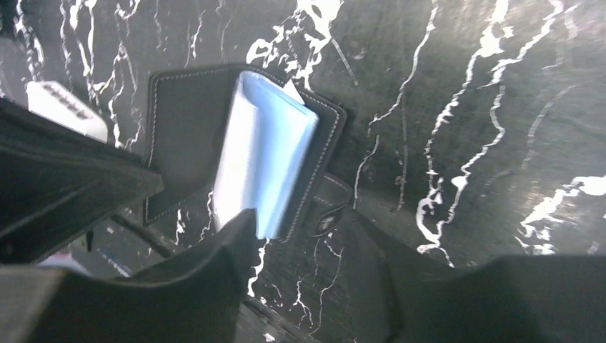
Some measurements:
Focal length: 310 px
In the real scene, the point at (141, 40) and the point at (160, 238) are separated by 0.197 metres, point to point.
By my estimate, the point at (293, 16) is 0.187 metres from the camera.
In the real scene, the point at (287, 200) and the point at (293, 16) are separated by 0.115 metres, point to point.
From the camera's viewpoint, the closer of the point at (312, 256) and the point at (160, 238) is the point at (312, 256).
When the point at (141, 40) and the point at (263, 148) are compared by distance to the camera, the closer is the point at (263, 148).
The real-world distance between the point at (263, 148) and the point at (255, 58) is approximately 0.065 metres.
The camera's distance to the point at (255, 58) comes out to 0.209 metres.
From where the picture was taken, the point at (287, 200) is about 0.205 metres away.
